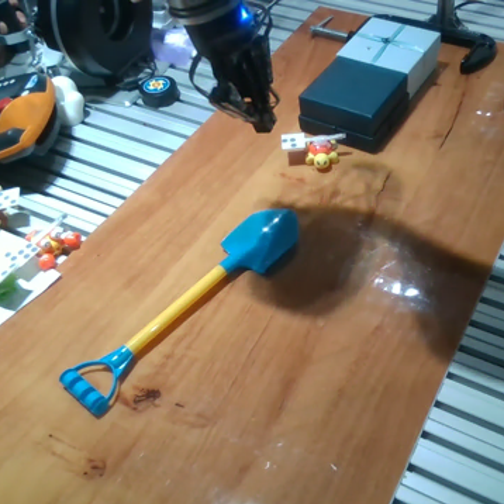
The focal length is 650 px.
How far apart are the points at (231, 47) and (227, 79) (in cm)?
3.9
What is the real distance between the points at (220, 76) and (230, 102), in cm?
3.2
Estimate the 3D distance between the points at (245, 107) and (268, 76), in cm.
6.8
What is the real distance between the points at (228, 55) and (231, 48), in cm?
0.9
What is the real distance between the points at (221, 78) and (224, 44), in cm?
4.3
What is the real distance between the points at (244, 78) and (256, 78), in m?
0.032
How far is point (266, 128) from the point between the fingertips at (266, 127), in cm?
1.6
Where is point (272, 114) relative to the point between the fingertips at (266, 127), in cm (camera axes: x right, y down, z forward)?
0.8, -1.5, -0.9
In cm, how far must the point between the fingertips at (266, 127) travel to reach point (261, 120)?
2.5
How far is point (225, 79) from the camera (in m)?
0.749
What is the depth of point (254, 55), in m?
0.776
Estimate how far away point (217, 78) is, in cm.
75.3
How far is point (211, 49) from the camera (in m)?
0.727
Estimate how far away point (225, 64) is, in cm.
74.2
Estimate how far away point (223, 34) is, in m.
0.713
